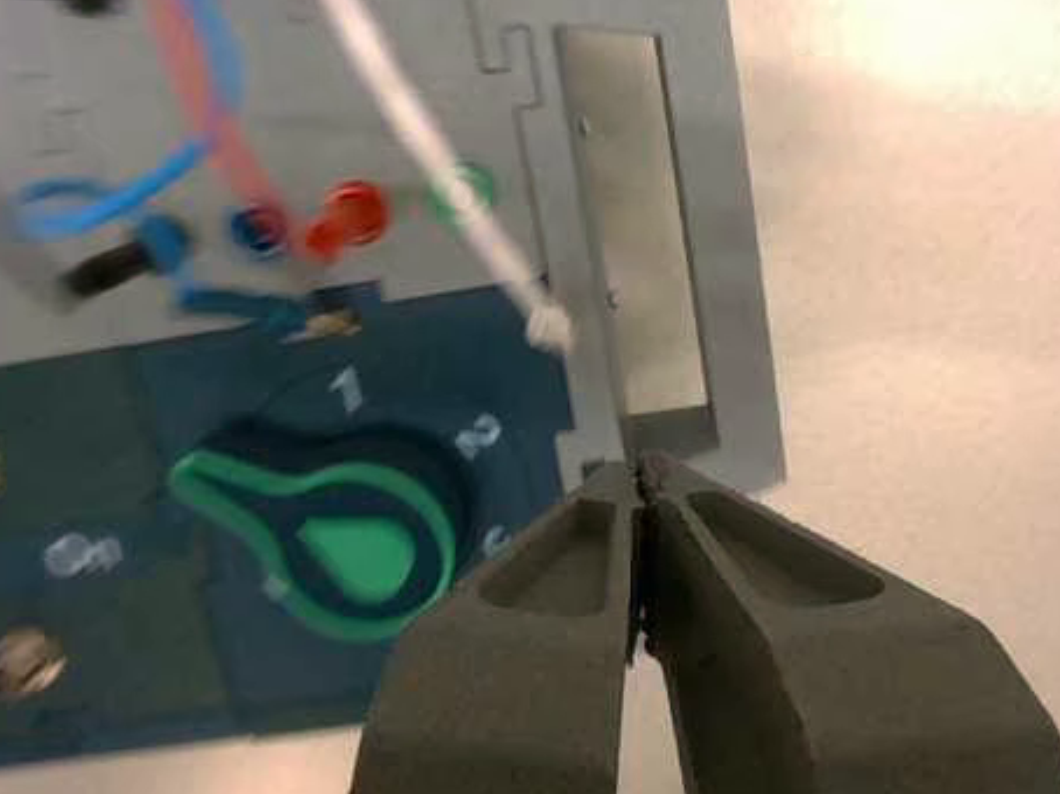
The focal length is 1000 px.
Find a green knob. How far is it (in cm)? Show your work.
Location: (332, 540)
Opposite edges: (260, 576), (414, 426)
Span in the image = sqrt((414 - 260)**2 + (576 - 426)**2) = 215 px
Real span ~ 4.7 cm
Depth = focal length * real span / span in the image = 1000 * 4.7 / 215 = 21.9 cm
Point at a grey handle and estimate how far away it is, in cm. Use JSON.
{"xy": [650, 213], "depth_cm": 29.2}
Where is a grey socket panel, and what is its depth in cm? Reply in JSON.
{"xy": [64, 262], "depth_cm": 22.4}
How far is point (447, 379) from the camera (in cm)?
22.8
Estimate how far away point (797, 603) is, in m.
0.091
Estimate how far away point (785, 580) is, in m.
0.095
